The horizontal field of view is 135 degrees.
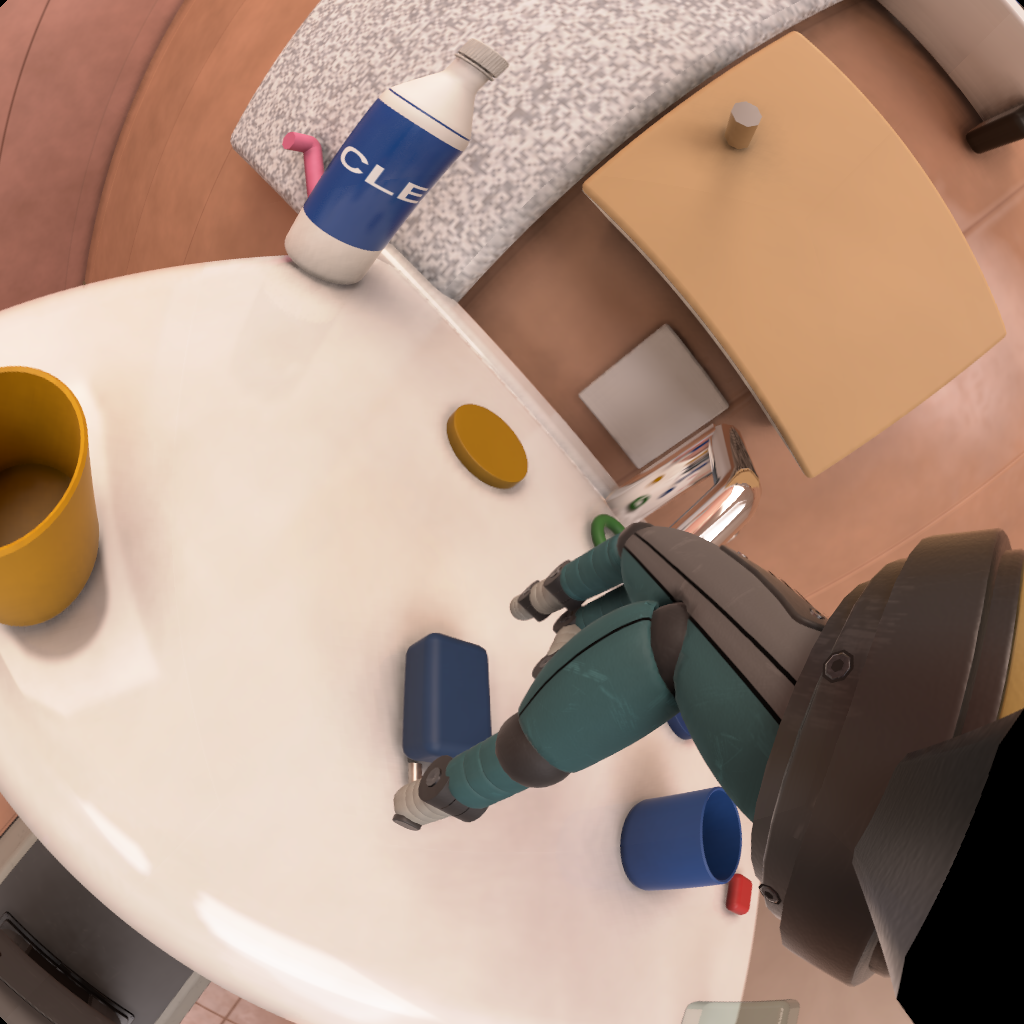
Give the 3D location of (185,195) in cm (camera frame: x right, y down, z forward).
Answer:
(-68.0, -66.0, 54.5)

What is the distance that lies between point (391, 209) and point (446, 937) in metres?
0.426

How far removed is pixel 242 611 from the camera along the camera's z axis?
146mm

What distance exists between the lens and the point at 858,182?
17.6 centimetres

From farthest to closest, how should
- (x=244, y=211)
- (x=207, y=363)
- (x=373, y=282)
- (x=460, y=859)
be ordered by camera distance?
(x=244, y=211) > (x=373, y=282) > (x=207, y=363) > (x=460, y=859)

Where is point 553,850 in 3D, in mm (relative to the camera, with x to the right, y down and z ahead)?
(22, 177, 178)

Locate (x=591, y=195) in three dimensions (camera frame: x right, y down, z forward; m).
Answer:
(0.060, -0.238, 0.262)

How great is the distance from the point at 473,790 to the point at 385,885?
0.097m

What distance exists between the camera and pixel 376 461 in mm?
240

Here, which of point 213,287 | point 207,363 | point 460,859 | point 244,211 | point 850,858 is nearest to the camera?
point 850,858

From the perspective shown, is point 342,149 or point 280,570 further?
point 342,149

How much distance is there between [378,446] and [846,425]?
1.134 feet

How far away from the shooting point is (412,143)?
0.689ft

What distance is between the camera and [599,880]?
182mm

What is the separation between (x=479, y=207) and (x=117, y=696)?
1.534 ft

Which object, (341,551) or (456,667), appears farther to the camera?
(341,551)

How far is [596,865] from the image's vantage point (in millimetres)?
187

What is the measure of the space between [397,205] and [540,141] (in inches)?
7.15

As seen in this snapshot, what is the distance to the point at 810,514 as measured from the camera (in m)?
0.463

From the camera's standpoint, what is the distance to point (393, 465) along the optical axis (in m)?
0.248

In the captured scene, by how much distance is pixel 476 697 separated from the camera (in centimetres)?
17.1

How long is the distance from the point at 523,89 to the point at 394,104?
19.5 centimetres

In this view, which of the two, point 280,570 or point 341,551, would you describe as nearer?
point 280,570
